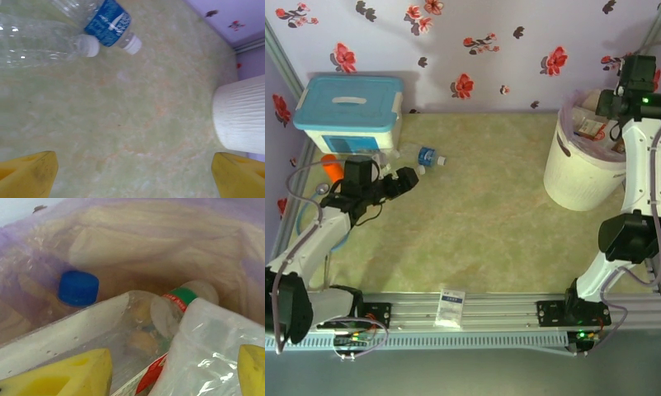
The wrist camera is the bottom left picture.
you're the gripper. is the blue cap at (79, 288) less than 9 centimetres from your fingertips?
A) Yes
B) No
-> B
